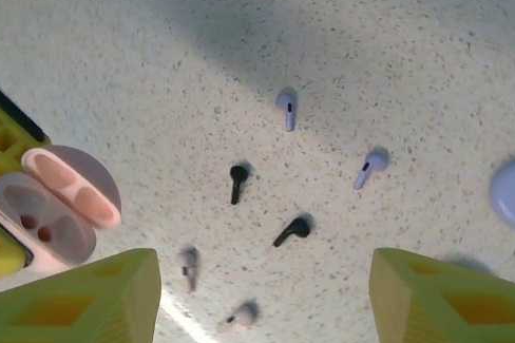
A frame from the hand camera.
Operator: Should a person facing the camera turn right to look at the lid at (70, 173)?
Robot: Yes
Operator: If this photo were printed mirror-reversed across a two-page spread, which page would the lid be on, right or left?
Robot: Right
